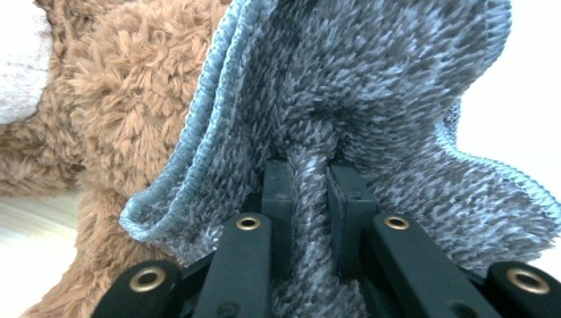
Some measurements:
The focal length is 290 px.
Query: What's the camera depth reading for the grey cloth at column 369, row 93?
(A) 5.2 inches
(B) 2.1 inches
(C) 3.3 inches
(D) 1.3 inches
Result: C
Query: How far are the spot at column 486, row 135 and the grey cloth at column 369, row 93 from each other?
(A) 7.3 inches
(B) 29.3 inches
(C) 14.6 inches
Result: A
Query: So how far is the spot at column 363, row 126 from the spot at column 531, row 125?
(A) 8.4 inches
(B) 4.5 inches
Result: A
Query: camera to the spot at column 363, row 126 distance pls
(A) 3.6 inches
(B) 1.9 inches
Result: A
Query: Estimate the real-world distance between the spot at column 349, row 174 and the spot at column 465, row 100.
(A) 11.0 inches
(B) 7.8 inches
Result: B
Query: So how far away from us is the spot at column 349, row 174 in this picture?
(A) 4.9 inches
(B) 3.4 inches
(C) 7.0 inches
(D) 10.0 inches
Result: B
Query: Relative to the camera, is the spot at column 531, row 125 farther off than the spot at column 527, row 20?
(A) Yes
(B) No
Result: B
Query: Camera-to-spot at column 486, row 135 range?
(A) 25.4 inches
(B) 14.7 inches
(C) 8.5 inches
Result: C
